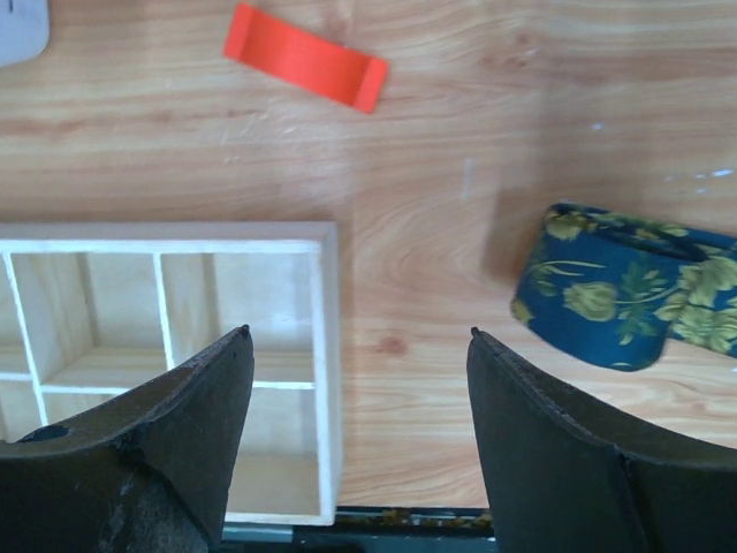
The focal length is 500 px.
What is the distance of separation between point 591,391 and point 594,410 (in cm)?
23.2

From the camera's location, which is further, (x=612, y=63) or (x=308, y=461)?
(x=308, y=461)

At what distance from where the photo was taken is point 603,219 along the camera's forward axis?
250 mm

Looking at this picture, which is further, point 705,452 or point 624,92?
point 624,92

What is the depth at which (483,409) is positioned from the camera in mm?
129

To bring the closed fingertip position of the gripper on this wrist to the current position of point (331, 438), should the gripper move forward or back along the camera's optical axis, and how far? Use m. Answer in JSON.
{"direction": "forward", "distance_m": 0.116}

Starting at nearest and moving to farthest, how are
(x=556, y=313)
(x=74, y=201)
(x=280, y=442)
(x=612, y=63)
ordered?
(x=556, y=313) → (x=612, y=63) → (x=74, y=201) → (x=280, y=442)

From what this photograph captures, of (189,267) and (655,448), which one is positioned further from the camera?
(189,267)

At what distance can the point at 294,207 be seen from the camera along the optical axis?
0.911 feet

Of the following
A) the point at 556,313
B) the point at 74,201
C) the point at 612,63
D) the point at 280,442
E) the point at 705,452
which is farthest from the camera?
the point at 280,442

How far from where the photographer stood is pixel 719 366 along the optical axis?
287 millimetres

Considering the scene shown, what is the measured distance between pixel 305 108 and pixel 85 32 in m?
0.122

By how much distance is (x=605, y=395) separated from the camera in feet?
0.973

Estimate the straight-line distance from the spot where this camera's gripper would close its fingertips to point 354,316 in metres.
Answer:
0.144

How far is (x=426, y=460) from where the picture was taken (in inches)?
12.43

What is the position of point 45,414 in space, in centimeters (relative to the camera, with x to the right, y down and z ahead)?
(-17.2, 7.3, 26.1)

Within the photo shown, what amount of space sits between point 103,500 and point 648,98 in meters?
0.284

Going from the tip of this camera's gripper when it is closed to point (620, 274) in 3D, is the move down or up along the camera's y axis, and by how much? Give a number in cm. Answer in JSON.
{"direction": "up", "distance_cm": 2.0}

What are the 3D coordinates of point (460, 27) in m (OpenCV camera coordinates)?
(0.045, -0.124, 0.248)

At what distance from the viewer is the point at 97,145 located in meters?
0.275

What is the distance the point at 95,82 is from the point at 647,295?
295mm

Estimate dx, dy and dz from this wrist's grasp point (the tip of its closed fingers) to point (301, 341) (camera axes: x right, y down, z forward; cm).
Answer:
(-3.8, 2.0, 14.7)

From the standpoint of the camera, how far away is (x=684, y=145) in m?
0.256

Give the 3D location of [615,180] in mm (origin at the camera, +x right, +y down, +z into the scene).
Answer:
(130, -51, 263)

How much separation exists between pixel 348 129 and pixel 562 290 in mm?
135

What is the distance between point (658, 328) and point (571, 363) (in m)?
0.078

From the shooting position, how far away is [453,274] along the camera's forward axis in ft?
0.927
